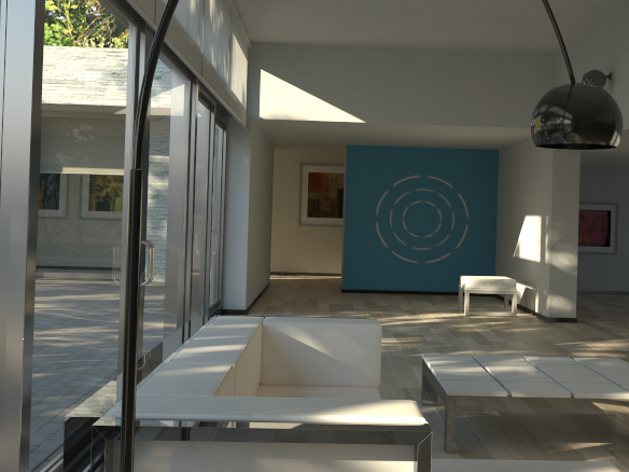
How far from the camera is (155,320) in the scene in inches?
227

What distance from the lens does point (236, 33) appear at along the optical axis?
930 centimetres

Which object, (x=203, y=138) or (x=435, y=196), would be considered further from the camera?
(x=435, y=196)

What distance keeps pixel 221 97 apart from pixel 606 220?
29.5ft

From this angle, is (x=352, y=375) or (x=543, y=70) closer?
(x=352, y=375)

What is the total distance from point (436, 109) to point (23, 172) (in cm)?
805

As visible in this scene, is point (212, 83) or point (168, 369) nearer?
point (168, 369)

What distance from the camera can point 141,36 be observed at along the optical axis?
491cm

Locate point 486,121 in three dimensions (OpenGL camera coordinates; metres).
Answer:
(1.95, 1.30, -10.72)

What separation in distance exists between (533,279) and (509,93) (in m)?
2.36

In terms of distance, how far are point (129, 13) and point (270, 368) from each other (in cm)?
185

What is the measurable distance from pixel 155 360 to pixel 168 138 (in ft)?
9.88

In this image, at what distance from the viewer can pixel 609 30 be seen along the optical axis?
862 centimetres

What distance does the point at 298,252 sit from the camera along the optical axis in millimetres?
18057

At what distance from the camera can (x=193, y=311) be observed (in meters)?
8.09

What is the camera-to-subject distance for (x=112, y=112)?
4417 millimetres

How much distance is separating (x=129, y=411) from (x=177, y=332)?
2.12m

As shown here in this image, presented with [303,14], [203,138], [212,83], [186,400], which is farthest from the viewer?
[303,14]

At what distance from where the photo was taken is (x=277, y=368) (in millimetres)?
4281

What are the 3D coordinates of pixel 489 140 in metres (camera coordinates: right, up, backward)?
(2.33, 1.27, -12.56)

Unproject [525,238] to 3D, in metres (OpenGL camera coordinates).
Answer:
(2.70, -0.03, -12.12)

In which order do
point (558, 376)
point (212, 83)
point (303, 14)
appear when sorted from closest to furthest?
point (558, 376) → point (212, 83) → point (303, 14)

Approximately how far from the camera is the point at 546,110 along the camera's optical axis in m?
2.85
